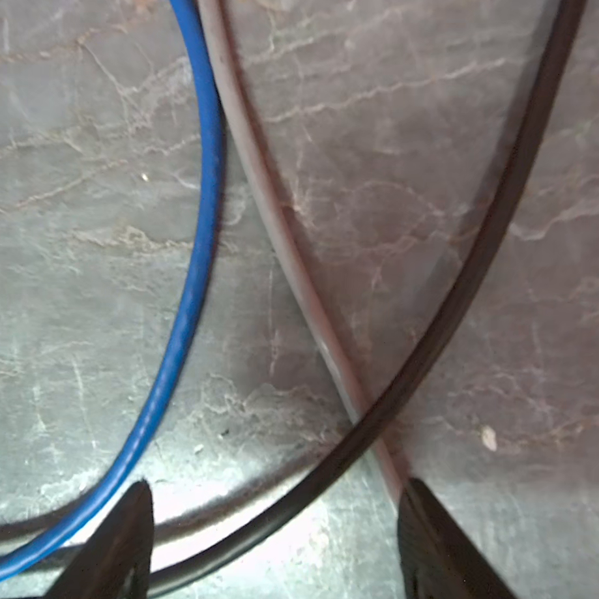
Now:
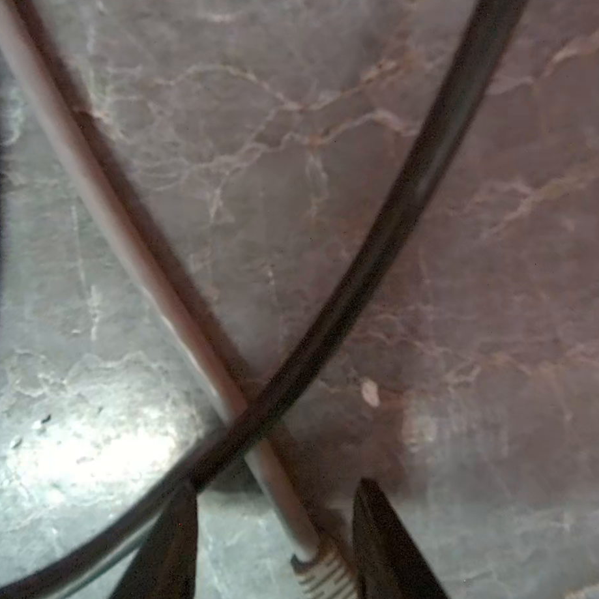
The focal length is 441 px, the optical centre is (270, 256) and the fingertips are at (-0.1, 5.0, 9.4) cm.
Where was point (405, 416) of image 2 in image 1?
[519, 462]
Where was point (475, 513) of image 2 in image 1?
[579, 560]
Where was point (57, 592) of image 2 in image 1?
[194, 573]
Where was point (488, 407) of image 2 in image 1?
[590, 462]
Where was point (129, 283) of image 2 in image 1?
[305, 330]
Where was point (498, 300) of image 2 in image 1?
[597, 371]
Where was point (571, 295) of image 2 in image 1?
out of view
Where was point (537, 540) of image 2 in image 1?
out of view
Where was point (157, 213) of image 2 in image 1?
[331, 281]
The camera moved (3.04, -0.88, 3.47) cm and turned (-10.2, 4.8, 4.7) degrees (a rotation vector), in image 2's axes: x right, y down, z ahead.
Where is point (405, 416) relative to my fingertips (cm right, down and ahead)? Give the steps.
Same point in image 1: (519, 462)
Lens distortion: small, but non-square pixels can throw off triangulation
Depth ≈ 9.9 cm
Right of the camera ≈ 3.0 cm
Down from the camera ≈ 3.4 cm
From the fingertips = (right, down, depth) − fingertips = (3.0, 3.4, 9.9) − (-0.1, 5.0, 9.4) = (3.1, -1.6, 0.5) cm
Between the fingers? maybe
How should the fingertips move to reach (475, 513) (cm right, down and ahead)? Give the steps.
Same point in image 1: (579, 560)
Lens distortion: small
Corrected for the turn = (579, 560) rotated by (10.2, -4.8, -4.7) degrees = (520, 424)
Disparity in y = 424 − 513 = -89 px
Pixels from centre = 424 − 256 = 168 px
Depth = (focal length × move down − pixels from centre × move ahead) ÷ disparity = (441 × (-0.88) − 168 × 3.47) ÷ (-89) = (-388.08 − 582.96) ÷ (-89) = -971.04 ÷ (-89) = 10.9 cm
Right of the camera ≈ 5.1 cm
Down from the camera ≈ 6.0 cm
From the fingertips = (right, down, depth) − fingertips = (5.1, 6.0, 10.9) − (-0.1, 5.0, 9.4) = (5.2, 1.0, 1.5) cm
Between the fingers? no
